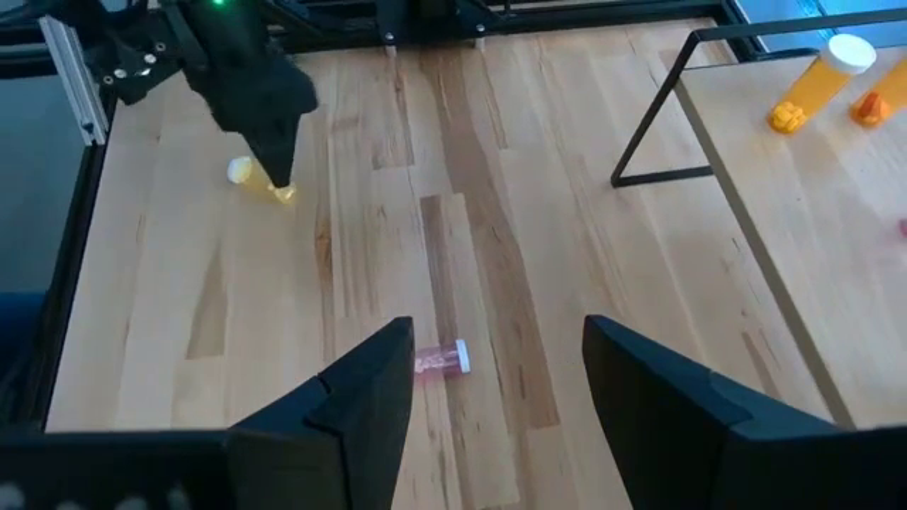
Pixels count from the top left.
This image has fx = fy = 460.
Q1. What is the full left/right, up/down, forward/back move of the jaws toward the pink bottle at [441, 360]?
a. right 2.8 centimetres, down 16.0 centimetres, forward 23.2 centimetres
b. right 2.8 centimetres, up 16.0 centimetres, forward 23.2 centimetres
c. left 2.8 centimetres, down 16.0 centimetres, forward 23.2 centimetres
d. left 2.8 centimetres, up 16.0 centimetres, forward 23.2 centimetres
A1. c

